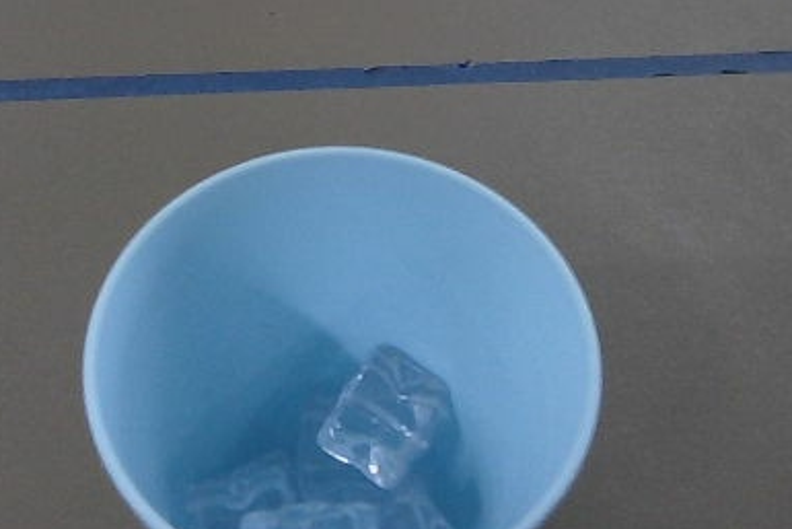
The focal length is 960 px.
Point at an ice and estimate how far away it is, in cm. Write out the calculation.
Location: (391, 412)
Edges: (350, 463), (426, 369)
Span in pixels = sqrt((426 - 350)^2 + (463 - 369)^2) = 121 px
Physical span: about 2.4 cm
Distance from the camera = focal length * physical span / span in pixels = 960 * 2.4 / 121 = 19.0 cm
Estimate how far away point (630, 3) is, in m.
0.338
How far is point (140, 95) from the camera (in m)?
0.297
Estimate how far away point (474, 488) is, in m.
0.181
